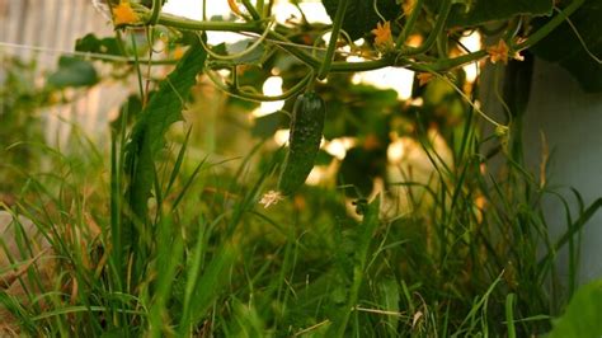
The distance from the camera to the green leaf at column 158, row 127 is 1.36 metres.
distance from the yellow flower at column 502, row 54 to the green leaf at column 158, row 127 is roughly 0.34 metres
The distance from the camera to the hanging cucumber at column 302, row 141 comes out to 1.33 metres.
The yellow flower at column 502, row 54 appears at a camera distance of 1.36 metres.
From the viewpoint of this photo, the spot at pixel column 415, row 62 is 1.37 metres away.
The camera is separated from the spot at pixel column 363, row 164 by 2.04 metres.
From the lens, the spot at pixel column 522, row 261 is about 1.44 metres away.
